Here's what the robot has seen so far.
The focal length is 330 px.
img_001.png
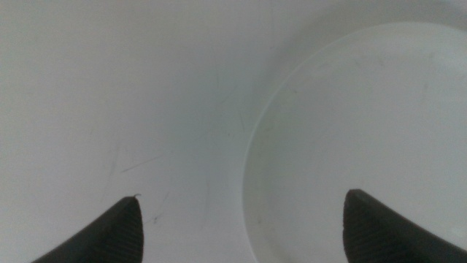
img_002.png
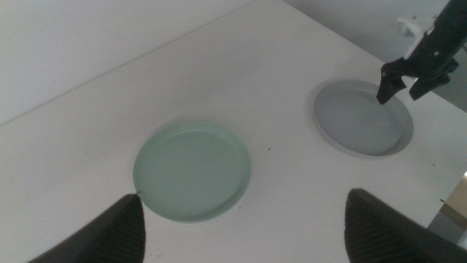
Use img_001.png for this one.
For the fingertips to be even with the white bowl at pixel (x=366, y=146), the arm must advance 7.6 centimetres.
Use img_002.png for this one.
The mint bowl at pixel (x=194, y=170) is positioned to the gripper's left.
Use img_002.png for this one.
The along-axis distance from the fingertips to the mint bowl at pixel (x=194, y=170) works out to 38.4 centimetres.
